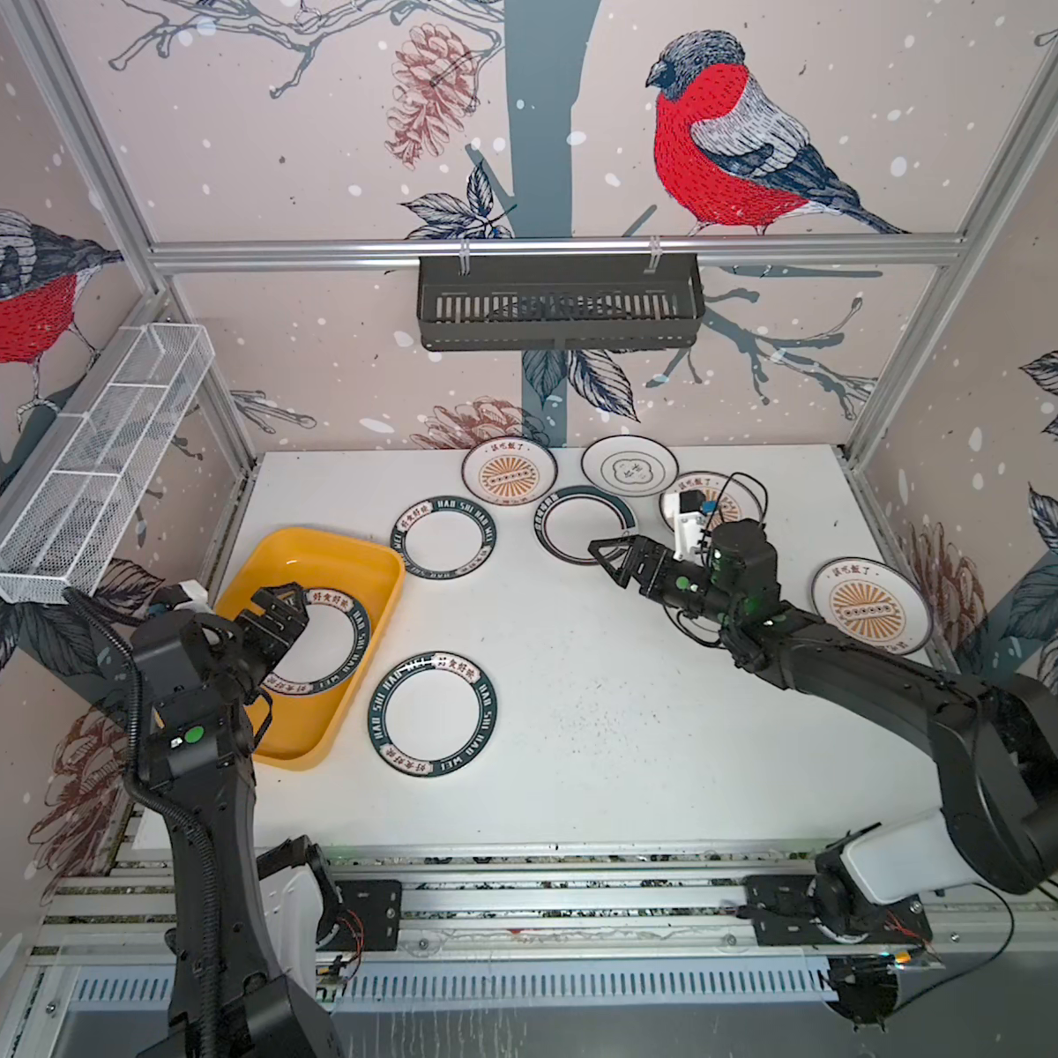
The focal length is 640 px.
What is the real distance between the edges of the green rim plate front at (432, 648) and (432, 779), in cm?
18.0
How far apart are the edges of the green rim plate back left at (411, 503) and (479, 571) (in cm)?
18.1
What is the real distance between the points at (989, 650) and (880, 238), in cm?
61.9
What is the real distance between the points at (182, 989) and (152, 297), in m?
0.896
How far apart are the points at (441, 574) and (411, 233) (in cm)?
52.5
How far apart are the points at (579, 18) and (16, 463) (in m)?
0.831
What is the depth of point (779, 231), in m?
0.943
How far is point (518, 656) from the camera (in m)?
0.956
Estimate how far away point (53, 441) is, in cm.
74.4
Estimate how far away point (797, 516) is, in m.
1.126
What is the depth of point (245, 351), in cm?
108.2
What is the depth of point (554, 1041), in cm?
67.5
